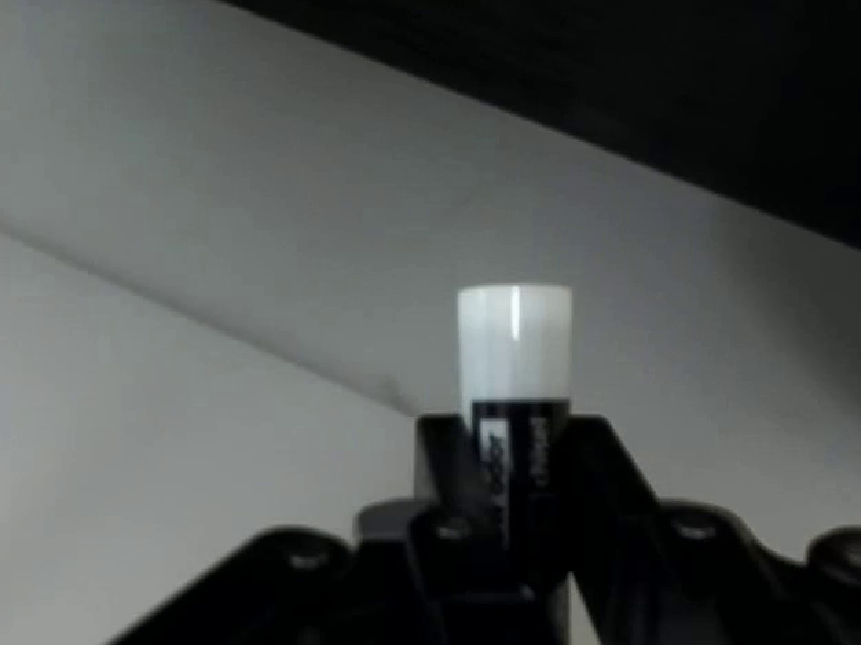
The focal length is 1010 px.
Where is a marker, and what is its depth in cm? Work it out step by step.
Location: (512, 312)
Endpoints: (515, 285), (515, 553)
Size in pixels = 553 - 285 = 268 px
Actual size: about 4.1 cm
Distance = focal length * actual size / size in pixels = 1010 * 4.1 / 268 = 15.5 cm
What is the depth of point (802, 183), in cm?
115.2
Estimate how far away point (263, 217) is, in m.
0.659
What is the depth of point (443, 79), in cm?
124.7
